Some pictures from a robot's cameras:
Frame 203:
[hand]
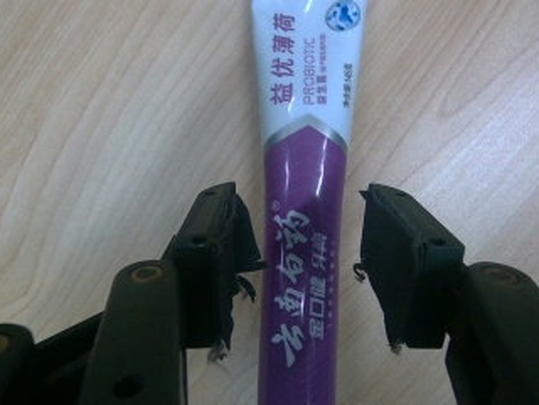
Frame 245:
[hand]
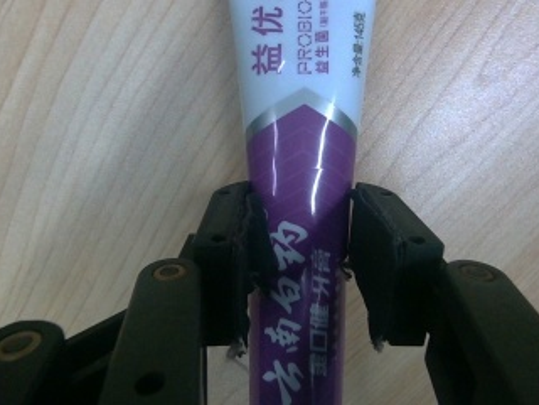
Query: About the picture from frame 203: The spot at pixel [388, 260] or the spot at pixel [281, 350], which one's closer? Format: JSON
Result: {"result": "spot at pixel [388, 260]"}
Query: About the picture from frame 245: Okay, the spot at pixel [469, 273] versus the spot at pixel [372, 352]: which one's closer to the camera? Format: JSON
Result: {"result": "spot at pixel [469, 273]"}
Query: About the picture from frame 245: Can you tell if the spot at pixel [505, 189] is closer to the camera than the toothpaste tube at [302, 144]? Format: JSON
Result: {"result": false}
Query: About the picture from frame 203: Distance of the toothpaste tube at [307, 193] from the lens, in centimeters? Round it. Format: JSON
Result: {"result_cm": 13}
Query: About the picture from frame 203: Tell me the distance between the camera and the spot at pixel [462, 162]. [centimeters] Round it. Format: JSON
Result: {"result_cm": 15}
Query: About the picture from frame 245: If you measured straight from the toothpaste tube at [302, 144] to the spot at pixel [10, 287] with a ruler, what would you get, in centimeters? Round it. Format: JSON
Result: {"result_cm": 13}
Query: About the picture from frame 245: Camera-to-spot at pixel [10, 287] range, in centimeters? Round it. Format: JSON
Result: {"result_cm": 14}
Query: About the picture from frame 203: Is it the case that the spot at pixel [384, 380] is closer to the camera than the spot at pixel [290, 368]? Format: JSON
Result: {"result": false}
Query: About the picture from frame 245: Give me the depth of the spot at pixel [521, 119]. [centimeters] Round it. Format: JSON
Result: {"result_cm": 11}
